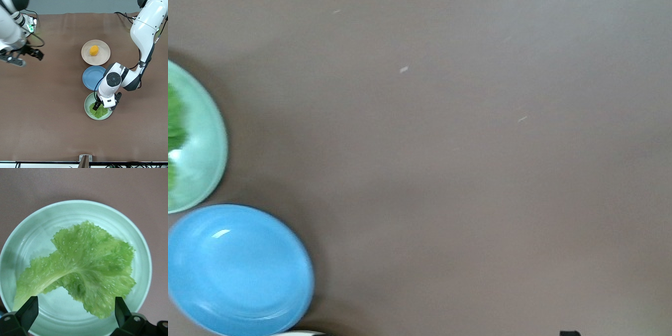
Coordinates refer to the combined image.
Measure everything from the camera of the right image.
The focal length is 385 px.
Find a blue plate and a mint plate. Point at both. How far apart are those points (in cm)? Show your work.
Blue plate: at (237, 271), depth: about 53.3 cm
Mint plate: at (202, 154), depth: about 48.0 cm
Offset across the image: about 15.8 cm
Depth offset = 53.3 - 48.0 = 5.3 cm
Distance = sqrt(offset across the image^2 + depth offset^2) = sqrt(15.8^2 + 5.3^2) = 16.7 cm
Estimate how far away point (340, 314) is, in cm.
56.4
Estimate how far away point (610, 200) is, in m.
0.517
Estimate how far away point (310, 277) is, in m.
0.527
